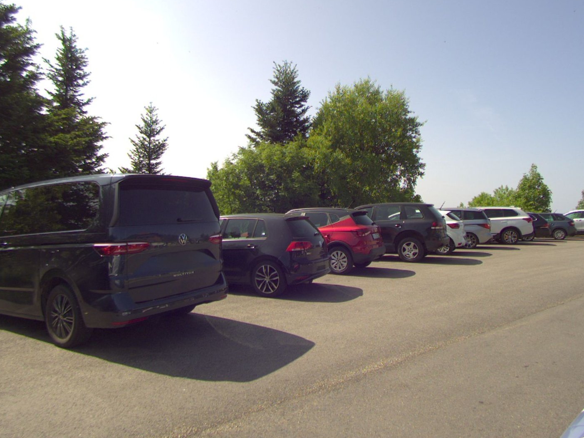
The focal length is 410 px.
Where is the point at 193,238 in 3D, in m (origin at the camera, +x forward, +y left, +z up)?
(4.86, 1.18, -0.23)

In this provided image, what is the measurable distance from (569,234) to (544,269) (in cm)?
1512

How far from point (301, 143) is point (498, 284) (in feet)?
46.8

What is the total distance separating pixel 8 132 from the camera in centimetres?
901

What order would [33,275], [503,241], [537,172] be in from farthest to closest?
[537,172]
[503,241]
[33,275]

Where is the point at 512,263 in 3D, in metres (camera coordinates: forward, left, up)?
(11.61, -5.93, -1.15)

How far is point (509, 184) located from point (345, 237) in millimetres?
29265

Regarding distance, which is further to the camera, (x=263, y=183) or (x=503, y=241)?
(x=503, y=241)

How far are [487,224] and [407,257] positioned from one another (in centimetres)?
586

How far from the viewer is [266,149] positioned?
18.3 m

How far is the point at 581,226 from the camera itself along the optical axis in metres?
25.1

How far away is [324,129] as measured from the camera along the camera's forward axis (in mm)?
20847

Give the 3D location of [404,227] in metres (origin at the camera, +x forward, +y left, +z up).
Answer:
(12.25, -3.26, -0.22)

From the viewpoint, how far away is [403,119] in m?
22.5

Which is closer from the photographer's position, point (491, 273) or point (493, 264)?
point (491, 273)

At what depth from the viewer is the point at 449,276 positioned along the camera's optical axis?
9304mm

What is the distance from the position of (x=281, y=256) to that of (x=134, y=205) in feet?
10.3

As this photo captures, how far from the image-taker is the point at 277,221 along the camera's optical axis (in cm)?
734

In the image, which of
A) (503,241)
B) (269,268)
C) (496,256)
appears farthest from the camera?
(503,241)

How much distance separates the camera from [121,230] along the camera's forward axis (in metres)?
4.14

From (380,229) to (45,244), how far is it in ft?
24.8

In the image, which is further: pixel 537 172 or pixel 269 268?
pixel 537 172

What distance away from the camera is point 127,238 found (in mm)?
4148
